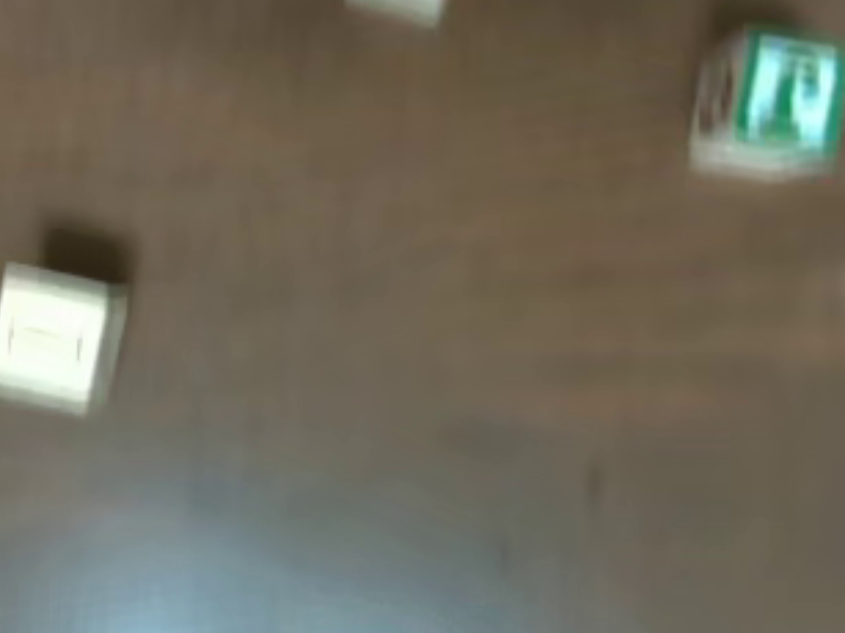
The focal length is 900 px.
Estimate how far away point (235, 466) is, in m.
0.281
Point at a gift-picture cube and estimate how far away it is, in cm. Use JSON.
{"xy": [774, 81], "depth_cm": 24.6}
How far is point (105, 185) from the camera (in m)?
0.273
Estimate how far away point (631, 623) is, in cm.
28.7
